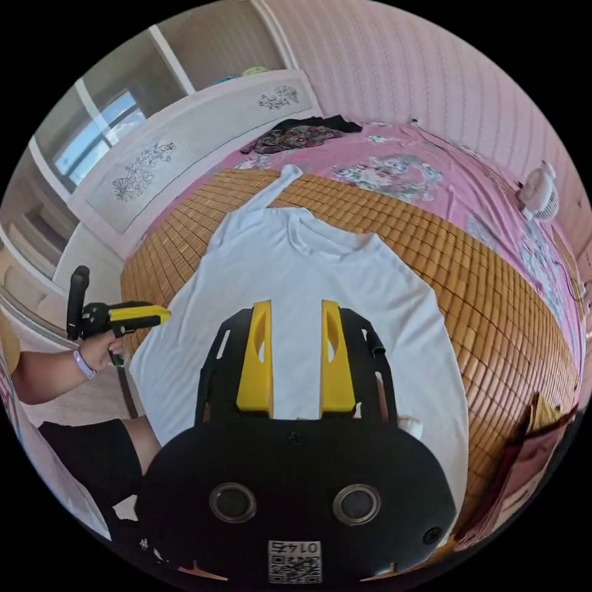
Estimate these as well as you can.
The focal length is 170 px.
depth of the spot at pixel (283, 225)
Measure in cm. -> It's roughly 36.4 centimeters from the lens.
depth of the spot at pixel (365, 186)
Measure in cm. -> It's roughly 38.0 centimeters from the lens.
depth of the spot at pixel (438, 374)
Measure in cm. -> It's roughly 18.5 centimeters from the lens.
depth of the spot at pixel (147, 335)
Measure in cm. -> It's roughly 33.7 centimeters from the lens.
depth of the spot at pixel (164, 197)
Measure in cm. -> It's roughly 64.9 centimeters from the lens.
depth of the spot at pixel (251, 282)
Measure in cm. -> It's roughly 32.0 centimeters from the lens.
